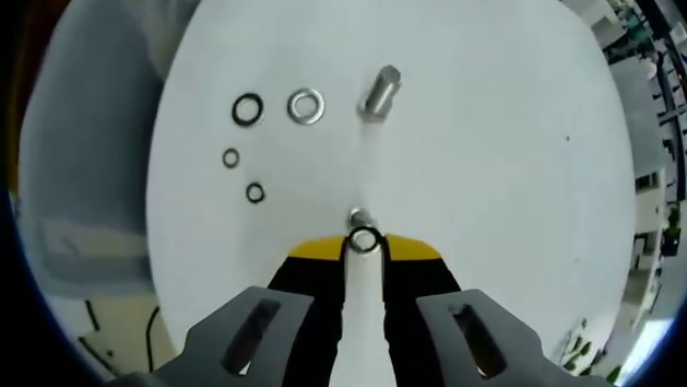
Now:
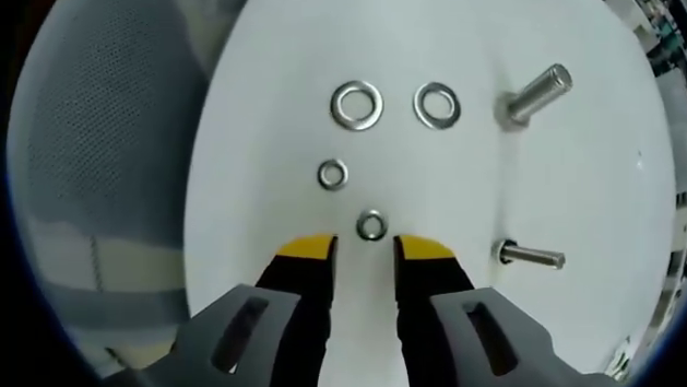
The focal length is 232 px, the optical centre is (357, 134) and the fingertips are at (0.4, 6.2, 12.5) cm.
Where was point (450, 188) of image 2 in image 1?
[311, 167]
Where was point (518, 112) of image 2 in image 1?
[374, 106]
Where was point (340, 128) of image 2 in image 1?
[237, 126]
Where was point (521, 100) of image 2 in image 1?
[371, 96]
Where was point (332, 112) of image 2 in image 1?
[233, 115]
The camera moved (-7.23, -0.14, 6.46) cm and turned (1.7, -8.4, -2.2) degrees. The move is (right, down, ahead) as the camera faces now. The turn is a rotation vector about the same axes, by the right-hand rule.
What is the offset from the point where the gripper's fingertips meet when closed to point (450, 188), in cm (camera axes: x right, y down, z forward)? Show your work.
In image 1: (311, 167)
Lens distortion: too large to triangulate
Depth by eye ≈ 13.9 cm
Right of the camera ≈ 6.0 cm
Down from the camera ≈ 3.5 cm
From the fingertips = (right, down, depth) − fingertips = (6.0, 3.5, 13.9) − (0.4, 6.2, 12.5) = (5.6, -2.7, 1.4) cm
Between the fingers? no
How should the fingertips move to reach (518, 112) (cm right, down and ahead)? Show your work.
In image 1: (374, 106)
Lens distortion: too large to triangulate
Depth by eye ≈ 13.7 cm
Right of the camera ≈ 11.5 cm
Down from the camera ≈ -1.6 cm
From the fingertips = (right, down, depth) − fingertips = (11.5, -1.6, 13.7) − (0.4, 6.2, 12.5) = (11.1, -7.8, 1.2) cm
Between the fingers? no
